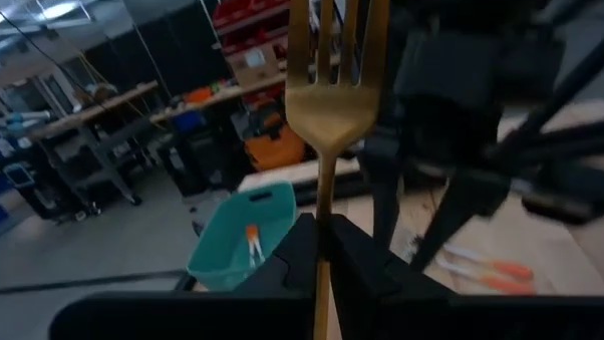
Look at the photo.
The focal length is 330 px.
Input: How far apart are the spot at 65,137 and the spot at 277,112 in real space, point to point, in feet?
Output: 7.9 feet
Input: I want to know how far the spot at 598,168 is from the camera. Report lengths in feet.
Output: 0.5 feet
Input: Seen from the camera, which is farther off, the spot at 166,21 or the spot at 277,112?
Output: the spot at 166,21
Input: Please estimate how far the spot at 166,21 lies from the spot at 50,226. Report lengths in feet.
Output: 9.2 feet
